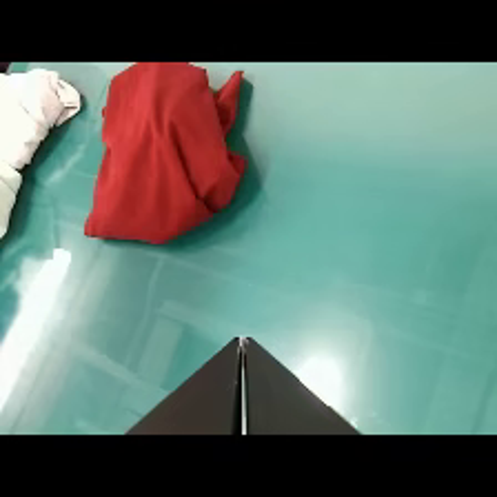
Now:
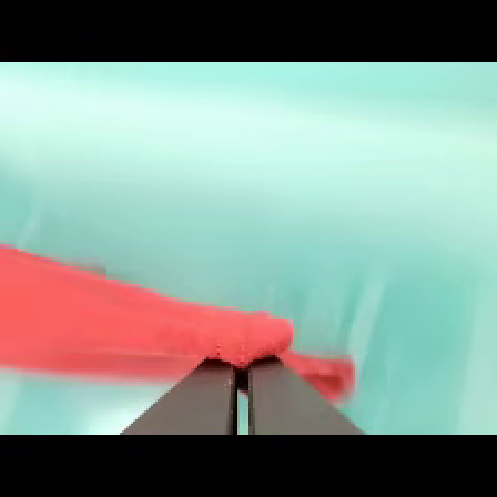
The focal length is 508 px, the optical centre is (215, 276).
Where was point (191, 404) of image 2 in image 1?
on the gripper
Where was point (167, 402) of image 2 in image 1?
on the gripper
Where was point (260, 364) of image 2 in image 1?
on the gripper
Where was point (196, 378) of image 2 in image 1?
on the gripper
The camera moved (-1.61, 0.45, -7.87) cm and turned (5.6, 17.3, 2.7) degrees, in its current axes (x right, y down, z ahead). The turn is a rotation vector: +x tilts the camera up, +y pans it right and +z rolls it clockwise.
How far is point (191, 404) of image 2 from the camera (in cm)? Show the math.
Same point in image 1: it moves with the camera, so can't triangulate
Estimated depth ≈ 11.6 cm
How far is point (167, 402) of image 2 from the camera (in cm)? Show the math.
Same point in image 1: it moves with the camera, so can't triangulate
Estimated depth ≈ 11.8 cm
